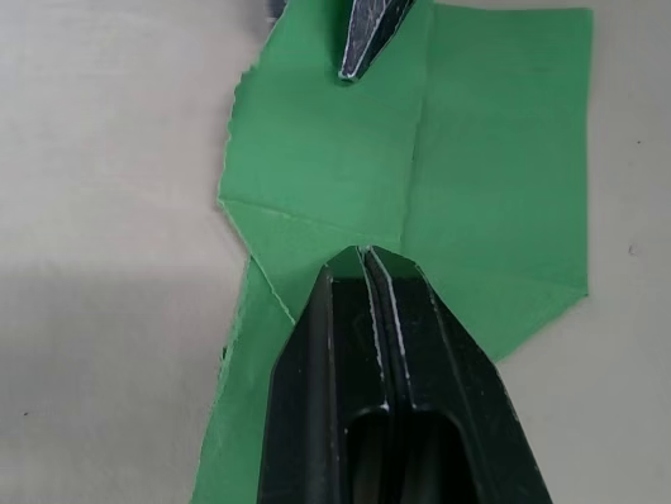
**Judge whether the surface at (643, 279) lies more than 190 millimeters away from the camera. (Y/N)**
N

**Which is the more faraway one, the surface at (177, 360) or the surface at (295, 19)?**
the surface at (295, 19)

**Looking at this photo, what's the depth of the surface at (284, 227)?**
approx. 103 millimeters

